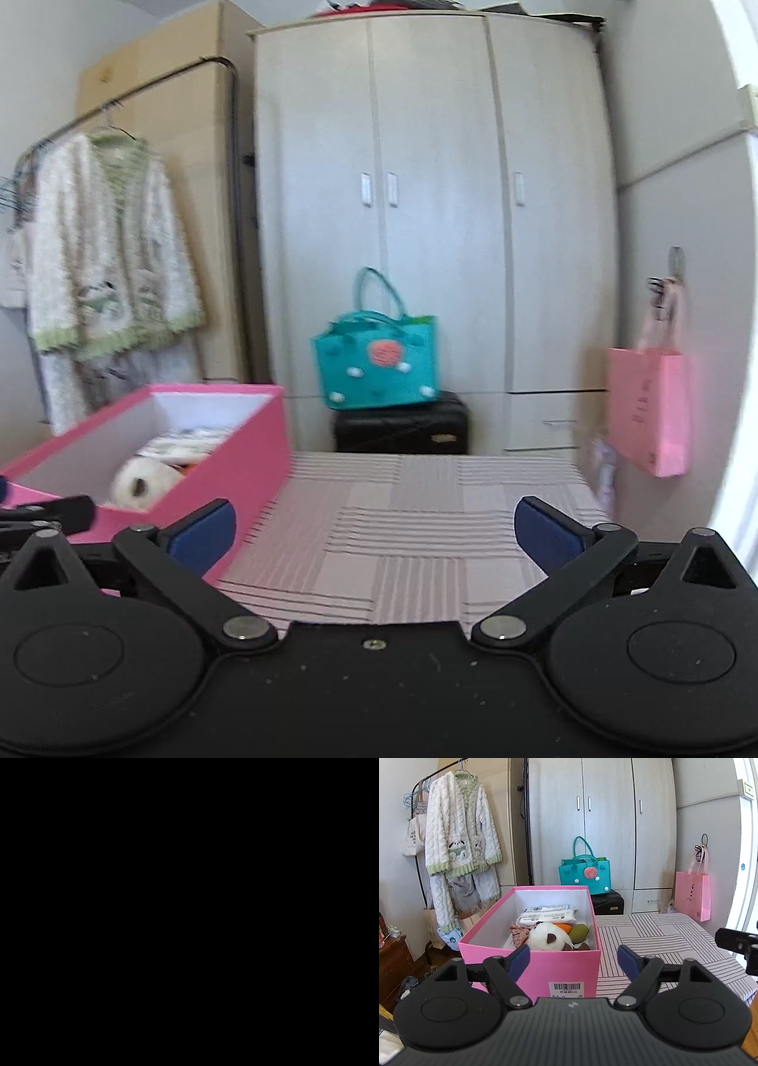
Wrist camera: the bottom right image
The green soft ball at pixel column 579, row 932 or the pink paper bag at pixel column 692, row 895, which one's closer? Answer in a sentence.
Checking the pink paper bag at pixel column 692, row 895 against the green soft ball at pixel column 579, row 932, the one with less depth is the green soft ball.

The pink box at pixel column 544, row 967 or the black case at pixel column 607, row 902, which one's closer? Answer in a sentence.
Checking the black case at pixel column 607, row 902 against the pink box at pixel column 544, row 967, the one with less depth is the pink box.

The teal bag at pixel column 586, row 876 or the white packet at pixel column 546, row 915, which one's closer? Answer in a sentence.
Checking the white packet at pixel column 546, row 915 against the teal bag at pixel column 586, row 876, the one with less depth is the white packet.

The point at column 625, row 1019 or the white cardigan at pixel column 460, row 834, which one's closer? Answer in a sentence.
Checking the white cardigan at pixel column 460, row 834 against the point at column 625, row 1019, the one with less depth is the point at column 625, row 1019.

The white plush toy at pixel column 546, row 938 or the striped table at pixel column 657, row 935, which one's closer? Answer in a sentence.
Checking the striped table at pixel column 657, row 935 against the white plush toy at pixel column 546, row 938, the one with less depth is the white plush toy.

